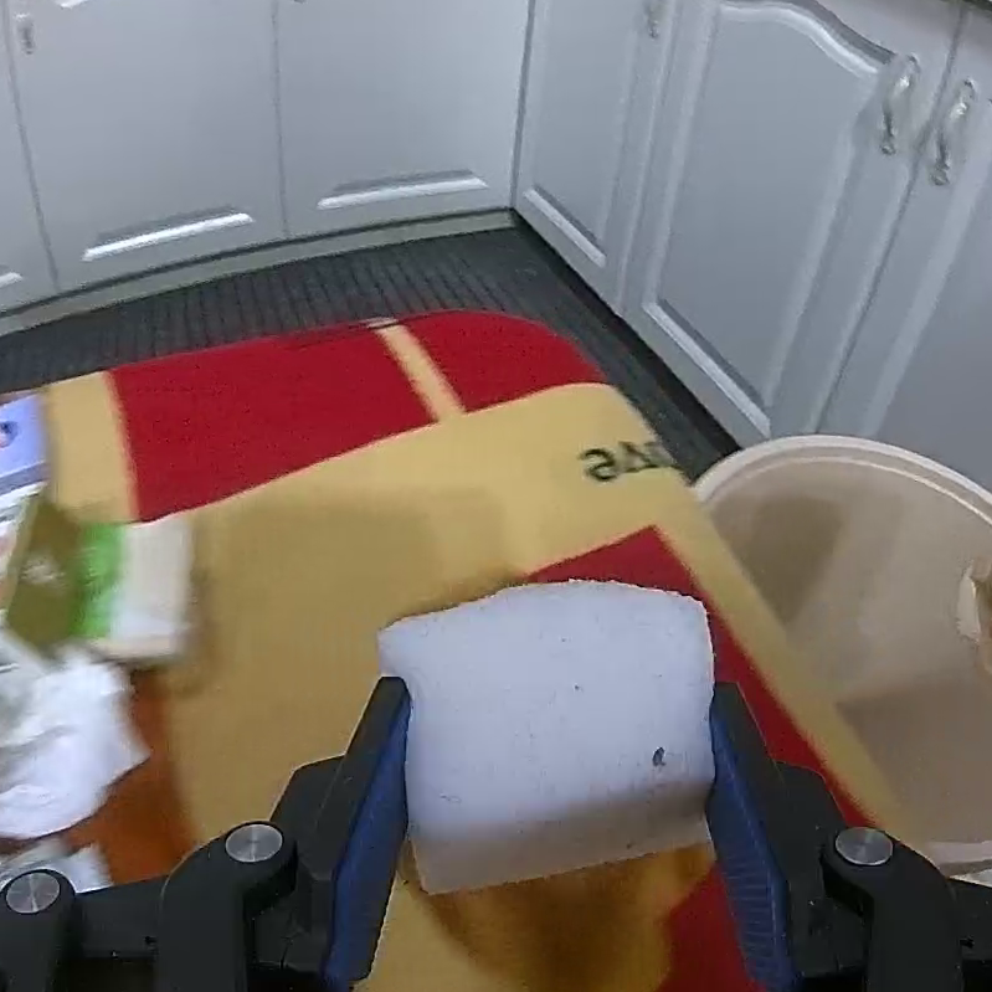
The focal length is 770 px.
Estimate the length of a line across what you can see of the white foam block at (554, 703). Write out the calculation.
Physical size ~ 4.4 cm
Opposite edges: (534, 585), (582, 867)
Size in pixels = sqrt((582 - 534)**2 + (867 - 585)**2) = 286 px
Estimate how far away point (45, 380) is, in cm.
108.9
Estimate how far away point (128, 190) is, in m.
1.11
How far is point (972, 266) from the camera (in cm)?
62.1
